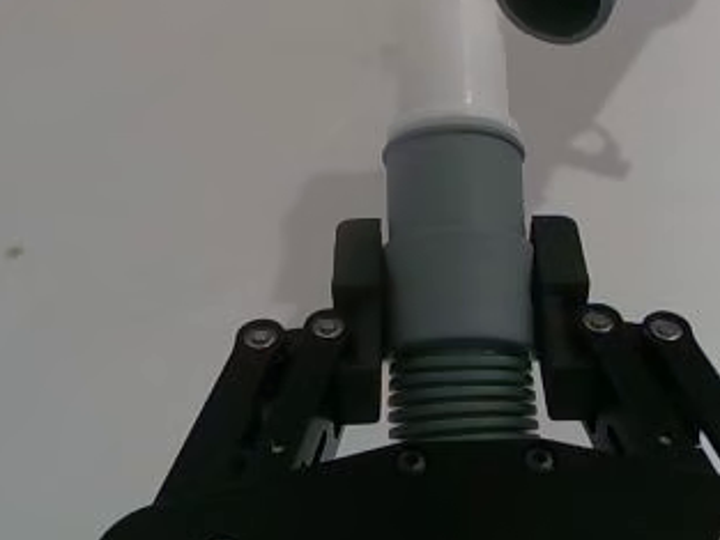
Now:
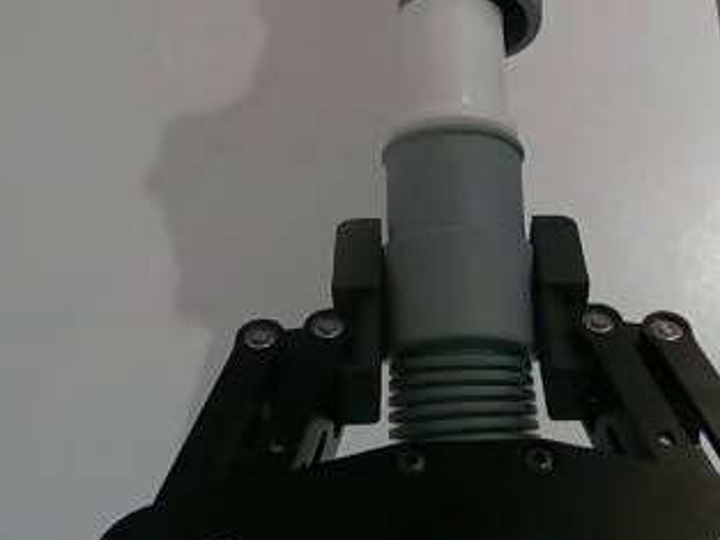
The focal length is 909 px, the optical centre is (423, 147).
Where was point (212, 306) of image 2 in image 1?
hidden
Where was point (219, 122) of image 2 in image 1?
[377, 195]
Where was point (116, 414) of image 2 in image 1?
hidden
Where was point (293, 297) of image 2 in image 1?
hidden
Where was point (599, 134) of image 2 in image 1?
out of view
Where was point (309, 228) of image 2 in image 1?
hidden
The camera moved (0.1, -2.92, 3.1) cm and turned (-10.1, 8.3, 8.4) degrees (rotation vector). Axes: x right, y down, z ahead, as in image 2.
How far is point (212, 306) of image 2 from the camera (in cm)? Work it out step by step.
Same point in image 1: hidden, so can't triangulate
Estimated depth ≈ 29.0 cm
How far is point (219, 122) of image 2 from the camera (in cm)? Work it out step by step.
Same point in image 1: (377, 195)
Lens distortion: small
Corrected for the turn = (377, 195) rotated by (10.1, -8.3, -8.4) degrees = (238, 50)
Parallax in y = 50 − 122 = -72 px
Pixels from centre = 50 − 147 = -97 px
Depth = (focal length × move down − pixels from centre × move ahead) ÷ parallax = (909 × (-2.92) − (-97) × 3.1) ÷ (-72) = (-2654.28 − (-300.7)) ÷ (-72) = -2353.58 ÷ (-72) = 32.7 cm
